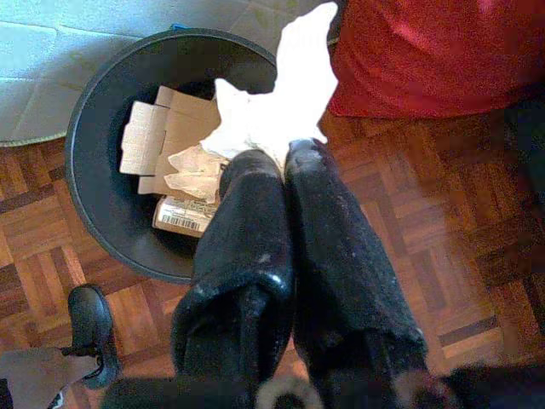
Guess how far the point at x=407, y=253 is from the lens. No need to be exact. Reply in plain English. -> The point at x=407, y=253 has a depth from the camera of 26 inches.
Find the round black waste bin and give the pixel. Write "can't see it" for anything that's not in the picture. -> x=101, y=128
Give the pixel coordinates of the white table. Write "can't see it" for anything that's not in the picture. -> can't see it
